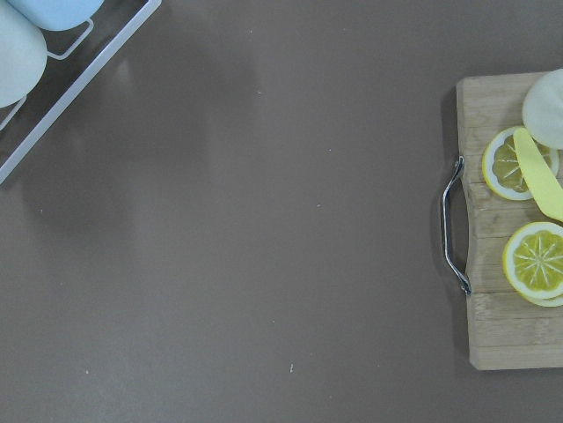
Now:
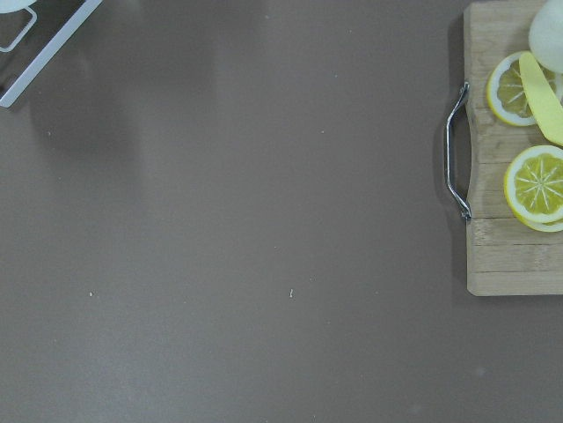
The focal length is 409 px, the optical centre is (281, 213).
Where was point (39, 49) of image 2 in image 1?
[30, 127]
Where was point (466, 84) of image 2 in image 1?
[461, 158]
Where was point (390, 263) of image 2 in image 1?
[390, 336]
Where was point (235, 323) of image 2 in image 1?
[234, 400]
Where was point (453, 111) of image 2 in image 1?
[449, 184]
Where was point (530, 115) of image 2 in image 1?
[525, 189]
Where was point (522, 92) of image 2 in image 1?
[518, 168]
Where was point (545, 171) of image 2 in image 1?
[544, 248]
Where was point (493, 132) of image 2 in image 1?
[490, 206]
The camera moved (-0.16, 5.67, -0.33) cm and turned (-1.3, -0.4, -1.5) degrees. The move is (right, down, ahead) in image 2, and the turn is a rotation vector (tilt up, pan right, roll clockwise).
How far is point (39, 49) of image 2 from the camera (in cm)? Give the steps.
In image 1: (30, 127)
Lens distortion: small
Corrected for the turn = (30, 127) rotated by (1.3, 0.4, 1.5) degrees = (35, 111)
Parallax in y = 111 - 49 = 62 px
Pixels from centre = 111 - 213 = -102 px
Depth = (focal length · move down - pixels from centre · move ahead) / parallax = (409 · 5.67 - (-102) · (-0.33)) / 62 = (2319.03 - 33.66) / 62 = 2285.37 / 62 = 36.9 cm
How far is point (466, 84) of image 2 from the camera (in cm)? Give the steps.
In image 1: (461, 158)
Lens distortion: small
Corrected for the turn = (461, 158) rotated by (1.3, 0.4, 1.5) degrees = (467, 153)
Parallax in y = 153 - 84 = 69 px
Pixels from centre = 153 - 213 = -60 px
Depth = (focal length · move down - pixels from centre · move ahead) / parallax = (409 · 5.67 - (-60) · (-0.33)) / 69 = (2319.03 - 19.8) / 69 = 2299.23 / 69 = 33.3 cm
